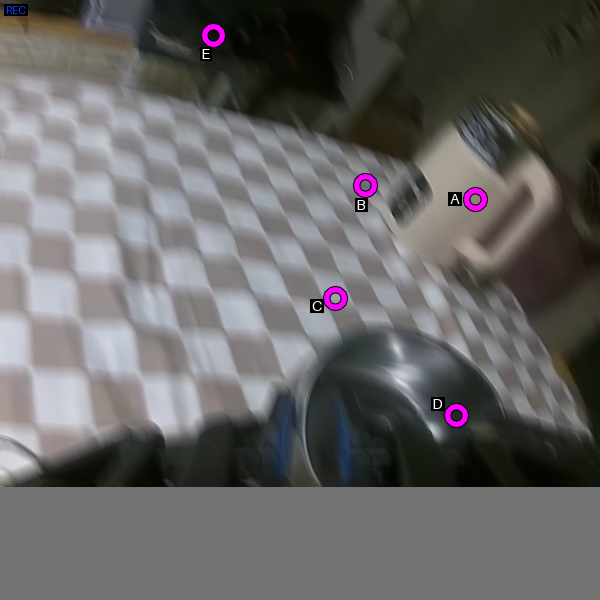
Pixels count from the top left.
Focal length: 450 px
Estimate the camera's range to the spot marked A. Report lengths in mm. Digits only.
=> 524
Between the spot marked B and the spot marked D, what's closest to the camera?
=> spot marked D
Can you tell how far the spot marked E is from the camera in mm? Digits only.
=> 1611
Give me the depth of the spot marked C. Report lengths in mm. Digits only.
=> 443
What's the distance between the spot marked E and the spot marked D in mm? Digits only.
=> 1731
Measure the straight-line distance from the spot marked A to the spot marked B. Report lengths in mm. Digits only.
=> 180
